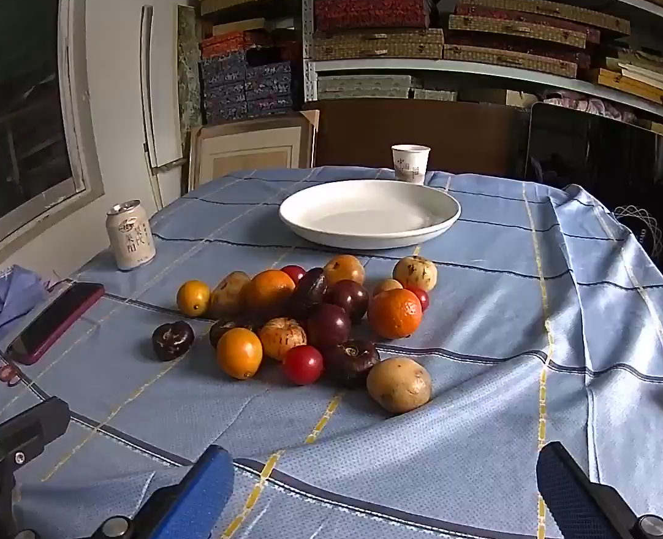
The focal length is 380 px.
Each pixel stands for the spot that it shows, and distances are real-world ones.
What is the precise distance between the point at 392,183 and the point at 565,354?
1.437 feet

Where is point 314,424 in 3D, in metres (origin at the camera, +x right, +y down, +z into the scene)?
(-0.013, 0.101, 0.234)

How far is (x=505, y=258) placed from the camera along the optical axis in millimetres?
444

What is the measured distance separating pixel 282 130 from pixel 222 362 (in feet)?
4.826

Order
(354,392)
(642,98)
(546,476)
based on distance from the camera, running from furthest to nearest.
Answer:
(642,98) > (354,392) > (546,476)

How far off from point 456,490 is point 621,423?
146 mm

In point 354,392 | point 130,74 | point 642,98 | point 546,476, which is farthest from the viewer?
point 130,74

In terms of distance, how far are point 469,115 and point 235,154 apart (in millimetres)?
1020

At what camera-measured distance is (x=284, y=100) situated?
1.655m

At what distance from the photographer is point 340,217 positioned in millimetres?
577

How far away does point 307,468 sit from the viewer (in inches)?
7.42

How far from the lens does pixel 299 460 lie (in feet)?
0.626

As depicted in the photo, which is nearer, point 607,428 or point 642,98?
point 607,428

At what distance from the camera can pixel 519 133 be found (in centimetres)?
129.6

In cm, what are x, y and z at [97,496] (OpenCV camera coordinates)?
(-15.3, 12.6, 16.9)

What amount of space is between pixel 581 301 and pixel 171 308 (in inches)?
17.67

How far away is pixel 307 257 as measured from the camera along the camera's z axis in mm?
472

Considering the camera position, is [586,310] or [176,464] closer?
[176,464]

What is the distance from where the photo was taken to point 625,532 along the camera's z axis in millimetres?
44

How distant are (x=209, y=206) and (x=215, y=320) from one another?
401 mm

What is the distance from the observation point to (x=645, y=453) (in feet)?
0.562

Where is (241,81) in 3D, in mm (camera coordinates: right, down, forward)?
(-468, -941, 1679)

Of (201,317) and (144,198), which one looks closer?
(201,317)
